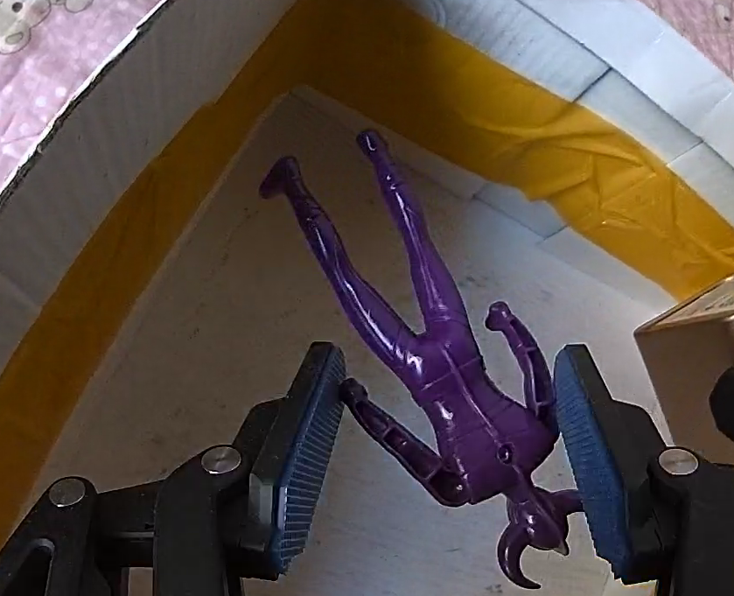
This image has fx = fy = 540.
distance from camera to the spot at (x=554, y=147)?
~6.8 in.

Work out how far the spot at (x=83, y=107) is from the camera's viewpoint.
~2.7 in.

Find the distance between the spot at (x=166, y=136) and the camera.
~4.4 in.

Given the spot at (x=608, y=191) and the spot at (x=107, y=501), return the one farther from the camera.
The spot at (x=608, y=191).

